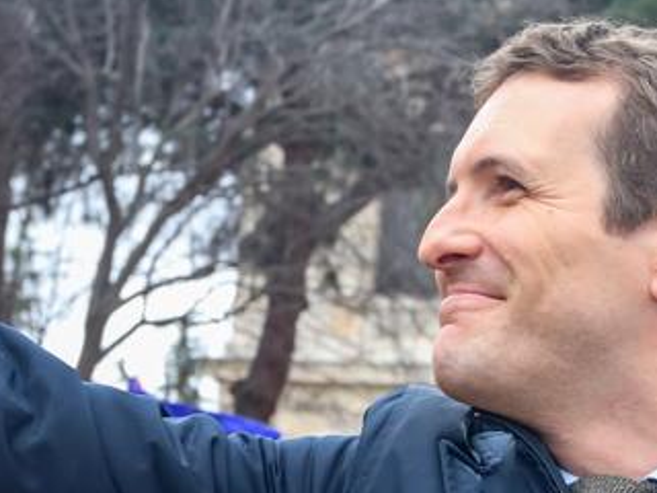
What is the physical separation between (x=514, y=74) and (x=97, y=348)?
1649cm

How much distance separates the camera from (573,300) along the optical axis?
111 inches

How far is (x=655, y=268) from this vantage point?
288 centimetres

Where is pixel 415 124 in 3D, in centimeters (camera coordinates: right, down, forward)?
(63, -89, 2157)

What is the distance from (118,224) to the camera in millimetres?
19810

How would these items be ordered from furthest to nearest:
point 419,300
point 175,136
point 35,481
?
point 419,300, point 175,136, point 35,481

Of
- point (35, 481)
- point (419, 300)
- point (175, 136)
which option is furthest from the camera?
point (419, 300)

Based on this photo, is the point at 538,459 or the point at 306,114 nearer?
the point at 538,459

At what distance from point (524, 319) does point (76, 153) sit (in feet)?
62.2

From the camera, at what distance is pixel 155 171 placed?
823 inches

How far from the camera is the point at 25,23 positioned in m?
21.4

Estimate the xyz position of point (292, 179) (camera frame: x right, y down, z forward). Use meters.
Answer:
(-0.27, -0.50, 22.24)

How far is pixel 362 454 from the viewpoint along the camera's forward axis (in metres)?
2.81

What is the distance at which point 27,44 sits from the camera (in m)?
21.3

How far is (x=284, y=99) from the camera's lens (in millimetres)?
20811

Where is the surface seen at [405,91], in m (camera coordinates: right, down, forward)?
(0.56, -1.13, 21.52)

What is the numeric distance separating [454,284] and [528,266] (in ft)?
0.27

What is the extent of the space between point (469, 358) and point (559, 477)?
0.48 feet

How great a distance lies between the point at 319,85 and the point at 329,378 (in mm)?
9494

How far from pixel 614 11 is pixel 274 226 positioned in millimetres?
5789

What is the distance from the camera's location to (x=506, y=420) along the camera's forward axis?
284 centimetres

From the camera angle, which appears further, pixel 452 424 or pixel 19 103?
pixel 19 103

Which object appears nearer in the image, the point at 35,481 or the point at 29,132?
the point at 35,481
